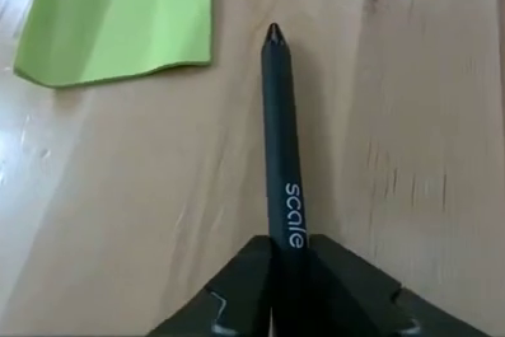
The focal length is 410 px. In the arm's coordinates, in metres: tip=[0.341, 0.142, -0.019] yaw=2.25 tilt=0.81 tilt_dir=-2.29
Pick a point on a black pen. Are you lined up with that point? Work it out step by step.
Black pen: pixel (279, 144)
Going straight down, the gripper lands at: (297, 256)
Error right in the picture ~ -0.001 m
Error up in the picture ~ 0.025 m
Picture right, in the arm's axes = (cos(yaw), sin(yaw)) = (cos(2.25), sin(2.25)) = (-0.628, 0.778)
Picture up, in the arm's axes = (-sin(yaw), cos(yaw)) = (-0.778, -0.628)
Move = error right * picture right + error up * picture up = -0.001 * (-0.628, 0.778) + 0.025 * (-0.778, -0.628) = (-0.019, -0.016) m
New position = tip + move = (0.341, 0.142) + (-0.019, -0.016) = (0.322, 0.126) m
Distance to move = sqrt((-0.019)**2 + (-0.016)**2) = 0.025 m
Lined up (within 0.02 m)? 0.025 >= 0.02, so no
